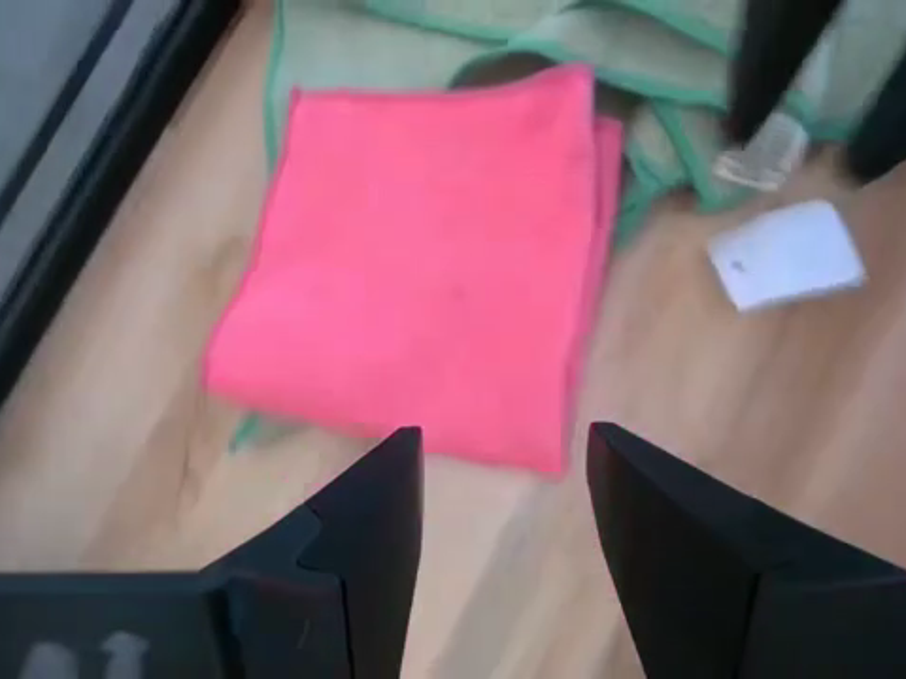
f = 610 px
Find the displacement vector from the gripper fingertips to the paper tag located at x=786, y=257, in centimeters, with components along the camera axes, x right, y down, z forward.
12.0, -5.3, 12.3
